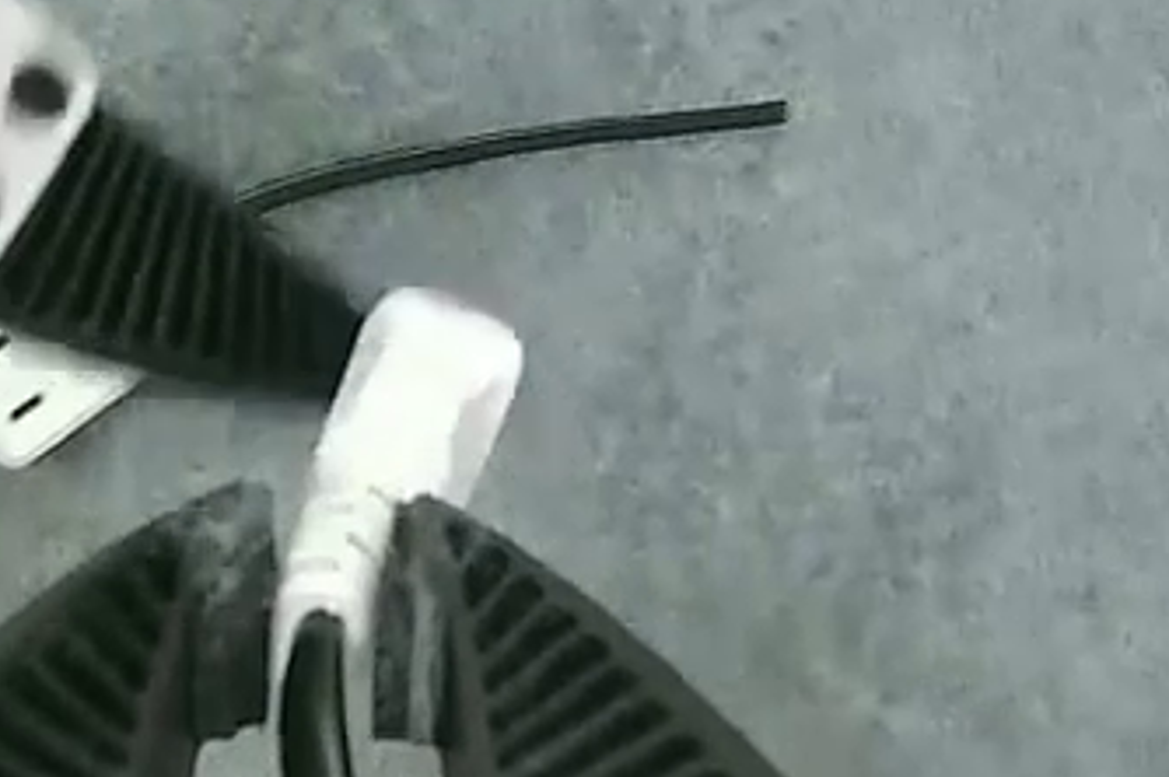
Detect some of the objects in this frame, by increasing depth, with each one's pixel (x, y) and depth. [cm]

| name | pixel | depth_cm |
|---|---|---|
| white two-prong plug | [428, 386] | 14.3 |
| black cable | [747, 117] | 33.3 |

